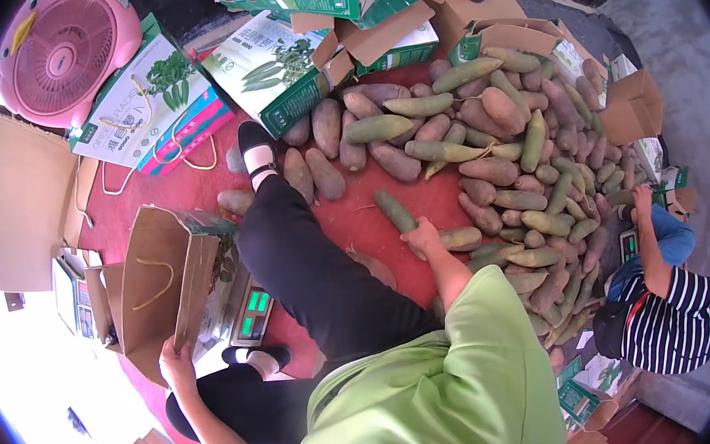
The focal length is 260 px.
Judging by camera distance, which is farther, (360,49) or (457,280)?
(360,49)

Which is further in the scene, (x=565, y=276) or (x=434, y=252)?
(x=565, y=276)

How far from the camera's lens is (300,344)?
28.77 inches

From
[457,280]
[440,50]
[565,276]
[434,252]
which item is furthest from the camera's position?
[440,50]

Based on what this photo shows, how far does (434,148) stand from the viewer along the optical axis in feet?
2.073

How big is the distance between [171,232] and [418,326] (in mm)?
522

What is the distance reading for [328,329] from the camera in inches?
13.90

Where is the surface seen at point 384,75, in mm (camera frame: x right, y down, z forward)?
(91, -454, 722)

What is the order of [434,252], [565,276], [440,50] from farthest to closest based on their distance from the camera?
[440,50]
[565,276]
[434,252]

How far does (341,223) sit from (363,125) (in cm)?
27.2

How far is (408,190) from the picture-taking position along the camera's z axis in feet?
2.389

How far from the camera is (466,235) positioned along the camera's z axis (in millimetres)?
669

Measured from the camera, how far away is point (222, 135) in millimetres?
713

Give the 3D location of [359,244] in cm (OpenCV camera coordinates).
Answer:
(1.1, 6.2, 72.4)

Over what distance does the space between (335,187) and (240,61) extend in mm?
429

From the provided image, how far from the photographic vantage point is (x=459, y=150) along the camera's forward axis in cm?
63.3

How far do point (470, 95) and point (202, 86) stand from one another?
748 millimetres

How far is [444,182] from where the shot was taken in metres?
0.719

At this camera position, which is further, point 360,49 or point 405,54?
point 405,54

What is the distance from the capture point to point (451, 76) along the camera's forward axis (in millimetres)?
604

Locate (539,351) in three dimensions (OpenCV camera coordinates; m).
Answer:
(0.175, 0.125, 0.180)

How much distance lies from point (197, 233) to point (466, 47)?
73.5 cm

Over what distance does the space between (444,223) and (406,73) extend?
0.496 m
